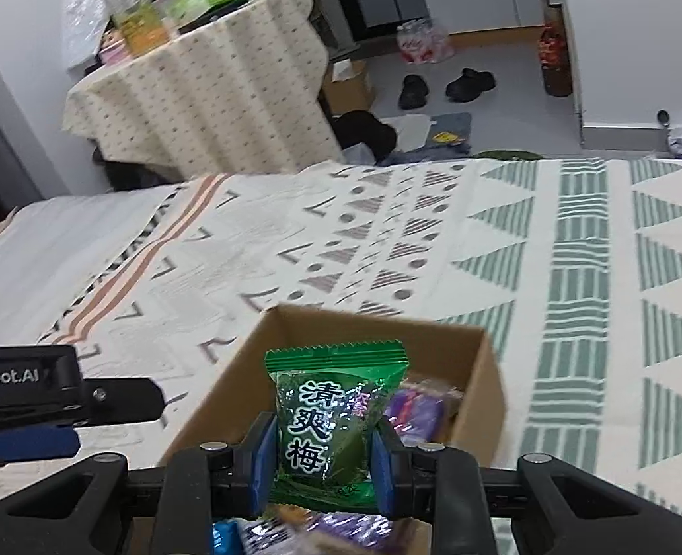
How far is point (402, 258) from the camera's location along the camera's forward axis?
50.2 centimetres

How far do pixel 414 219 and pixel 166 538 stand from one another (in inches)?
20.27

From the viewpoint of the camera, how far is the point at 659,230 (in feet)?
1.31

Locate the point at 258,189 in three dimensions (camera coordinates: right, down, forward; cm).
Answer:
(-12.5, -13.4, 73.2)

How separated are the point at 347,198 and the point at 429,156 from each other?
3.445ft

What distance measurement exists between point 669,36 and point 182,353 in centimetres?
142.6

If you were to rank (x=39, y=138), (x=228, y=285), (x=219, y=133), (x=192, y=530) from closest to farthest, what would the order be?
(x=192, y=530) < (x=228, y=285) < (x=219, y=133) < (x=39, y=138)

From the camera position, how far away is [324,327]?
1.052ft

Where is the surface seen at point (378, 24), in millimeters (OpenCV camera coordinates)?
(270, -1737, 3060)

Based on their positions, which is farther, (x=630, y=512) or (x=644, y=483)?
(x=644, y=483)

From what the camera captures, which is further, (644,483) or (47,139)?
(47,139)

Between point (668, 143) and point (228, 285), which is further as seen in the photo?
point (668, 143)

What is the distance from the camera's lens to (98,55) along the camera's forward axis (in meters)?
1.47

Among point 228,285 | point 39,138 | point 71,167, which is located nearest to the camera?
point 228,285

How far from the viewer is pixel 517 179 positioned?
1.781 feet

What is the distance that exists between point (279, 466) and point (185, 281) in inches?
20.55

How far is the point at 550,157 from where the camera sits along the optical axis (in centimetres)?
139.1

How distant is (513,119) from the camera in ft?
5.36

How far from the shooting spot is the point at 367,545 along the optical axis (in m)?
0.22

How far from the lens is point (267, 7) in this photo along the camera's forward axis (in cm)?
85.0

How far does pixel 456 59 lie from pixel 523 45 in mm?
362

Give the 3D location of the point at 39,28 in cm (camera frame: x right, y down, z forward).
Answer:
(-105.9, -90.9, 135.5)

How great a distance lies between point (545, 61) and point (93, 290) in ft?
5.51
